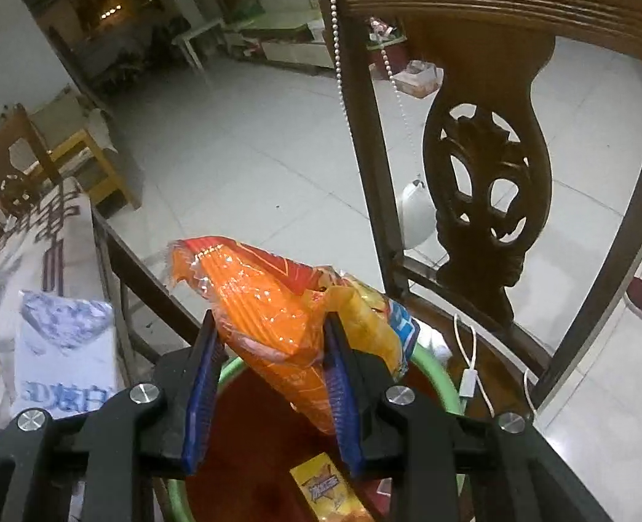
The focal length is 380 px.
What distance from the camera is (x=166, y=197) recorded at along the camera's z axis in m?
2.044

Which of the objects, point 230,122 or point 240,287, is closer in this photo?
point 240,287

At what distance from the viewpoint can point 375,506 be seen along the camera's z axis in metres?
0.391

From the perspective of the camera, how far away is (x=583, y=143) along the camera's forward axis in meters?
1.264

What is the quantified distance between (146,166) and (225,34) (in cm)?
189.2

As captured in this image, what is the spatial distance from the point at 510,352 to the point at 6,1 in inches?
163.37

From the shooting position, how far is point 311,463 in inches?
17.56

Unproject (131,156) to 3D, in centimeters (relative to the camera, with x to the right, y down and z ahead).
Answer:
(-151.6, -83.1, 269.0)

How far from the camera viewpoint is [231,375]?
0.348 meters

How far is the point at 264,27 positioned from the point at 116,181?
1.747 meters

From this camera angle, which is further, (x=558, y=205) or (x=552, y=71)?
(x=552, y=71)

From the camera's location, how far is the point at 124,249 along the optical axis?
0.804 meters

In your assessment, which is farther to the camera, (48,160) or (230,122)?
(230,122)

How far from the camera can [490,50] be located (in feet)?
0.904

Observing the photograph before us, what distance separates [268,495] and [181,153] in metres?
2.404

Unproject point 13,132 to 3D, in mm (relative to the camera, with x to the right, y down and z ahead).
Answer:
(-1010, -413, 891)

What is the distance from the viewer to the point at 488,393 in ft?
1.631

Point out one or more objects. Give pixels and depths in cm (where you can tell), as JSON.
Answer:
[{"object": "bead string", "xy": [334, 20]}, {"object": "yellow snack packet", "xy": [332, 500], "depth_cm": 40.7}, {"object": "crumpled orange plastic wrapper", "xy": [270, 309]}]
